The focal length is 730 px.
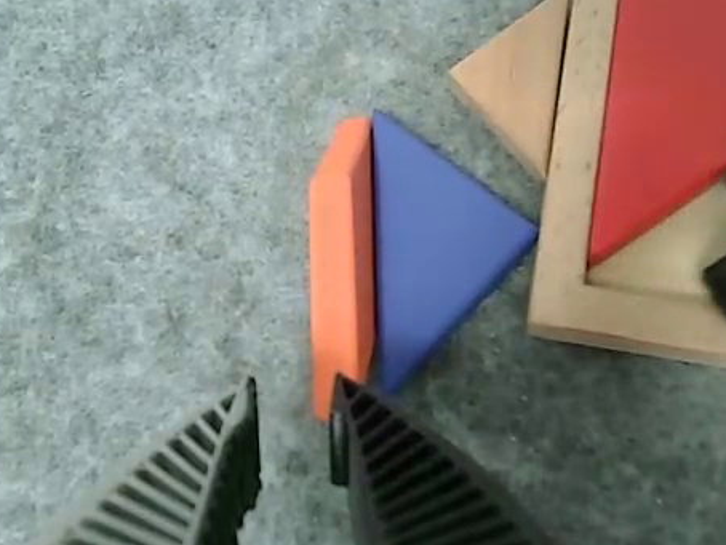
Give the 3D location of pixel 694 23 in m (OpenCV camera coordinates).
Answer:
(0.068, -0.051, 0.154)

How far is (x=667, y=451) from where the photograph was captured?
14.4 cm

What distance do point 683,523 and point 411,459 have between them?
2.57 inches

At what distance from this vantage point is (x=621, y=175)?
5.91 inches

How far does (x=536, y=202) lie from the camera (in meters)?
0.17

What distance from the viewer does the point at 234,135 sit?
6.76 inches

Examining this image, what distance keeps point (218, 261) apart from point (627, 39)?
10.0 centimetres

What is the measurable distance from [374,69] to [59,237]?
0.09 meters

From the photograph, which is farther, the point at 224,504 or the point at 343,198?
the point at 343,198

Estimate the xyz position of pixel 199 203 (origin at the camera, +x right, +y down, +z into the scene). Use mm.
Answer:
(-39, -16, 170)

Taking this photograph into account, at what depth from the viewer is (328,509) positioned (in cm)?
15.5

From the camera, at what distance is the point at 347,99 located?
0.17 m

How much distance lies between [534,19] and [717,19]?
0.04m

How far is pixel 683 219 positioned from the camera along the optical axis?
6.03 inches

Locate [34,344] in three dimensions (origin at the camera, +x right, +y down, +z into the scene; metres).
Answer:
(-0.077, 0.017, 0.168)

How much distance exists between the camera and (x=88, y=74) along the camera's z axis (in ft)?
0.60

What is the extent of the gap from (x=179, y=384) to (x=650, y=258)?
0.10m

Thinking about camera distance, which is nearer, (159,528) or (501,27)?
(159,528)

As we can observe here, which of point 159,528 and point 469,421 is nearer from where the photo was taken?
point 159,528

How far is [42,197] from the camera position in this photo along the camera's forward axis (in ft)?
0.57

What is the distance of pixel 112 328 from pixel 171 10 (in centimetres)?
8.2
